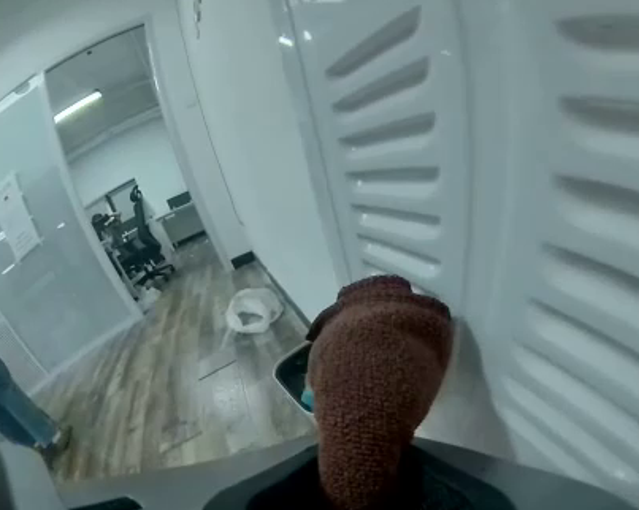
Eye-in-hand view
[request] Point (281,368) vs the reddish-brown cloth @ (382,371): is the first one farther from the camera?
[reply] yes
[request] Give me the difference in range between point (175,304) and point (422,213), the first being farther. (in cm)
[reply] 184.1
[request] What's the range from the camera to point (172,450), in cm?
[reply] 63.0
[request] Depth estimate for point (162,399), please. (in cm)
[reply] 89.2
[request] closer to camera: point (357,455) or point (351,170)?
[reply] point (357,455)
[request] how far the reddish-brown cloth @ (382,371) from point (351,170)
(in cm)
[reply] 8.0
